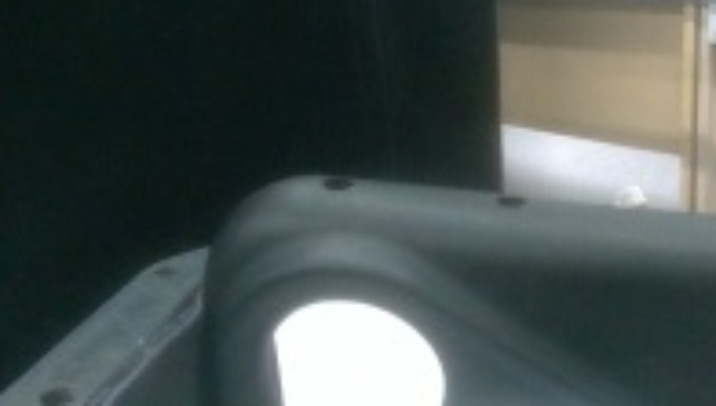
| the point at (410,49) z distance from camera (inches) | 61.3 |
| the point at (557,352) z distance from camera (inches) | 2.9 |
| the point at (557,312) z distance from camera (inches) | 2.9 |
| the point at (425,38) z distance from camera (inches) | 59.9 |
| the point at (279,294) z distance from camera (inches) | 3.1 |
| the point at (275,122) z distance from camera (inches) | 62.2 |
